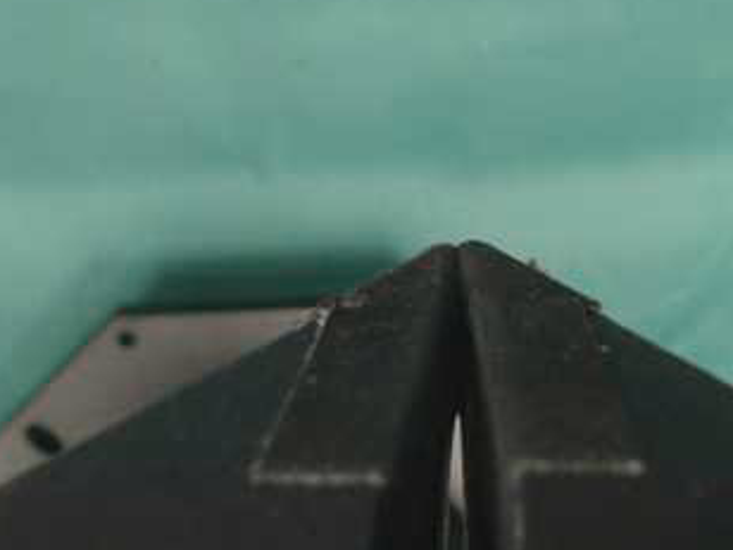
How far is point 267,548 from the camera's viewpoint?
0.083 meters

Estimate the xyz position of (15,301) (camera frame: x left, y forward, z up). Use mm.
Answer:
(93, 417, -7)

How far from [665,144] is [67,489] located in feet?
1.100

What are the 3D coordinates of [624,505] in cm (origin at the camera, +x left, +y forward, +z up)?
(-1.4, 8.6, -1.3)

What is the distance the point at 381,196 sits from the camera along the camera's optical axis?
16.13 inches

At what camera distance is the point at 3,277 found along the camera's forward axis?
414 mm

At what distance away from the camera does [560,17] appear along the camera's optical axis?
1.286 feet

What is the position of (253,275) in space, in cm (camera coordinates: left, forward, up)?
(3.0, 41.7, 0.0)

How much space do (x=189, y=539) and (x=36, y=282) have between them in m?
0.341

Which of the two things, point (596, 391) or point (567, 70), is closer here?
point (596, 391)

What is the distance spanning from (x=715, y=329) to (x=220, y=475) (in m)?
0.356

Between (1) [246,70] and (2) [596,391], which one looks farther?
(1) [246,70]

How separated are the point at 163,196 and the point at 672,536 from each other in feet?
1.093

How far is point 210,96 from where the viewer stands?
397mm

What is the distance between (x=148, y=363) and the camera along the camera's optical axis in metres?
0.415

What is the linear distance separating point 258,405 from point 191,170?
30.9cm

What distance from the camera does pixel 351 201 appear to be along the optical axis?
41.0cm

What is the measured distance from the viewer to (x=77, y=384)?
41.8 cm

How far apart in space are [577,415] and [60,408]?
1.108 feet

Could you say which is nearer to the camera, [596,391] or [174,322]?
[596,391]

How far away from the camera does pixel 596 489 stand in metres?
0.088
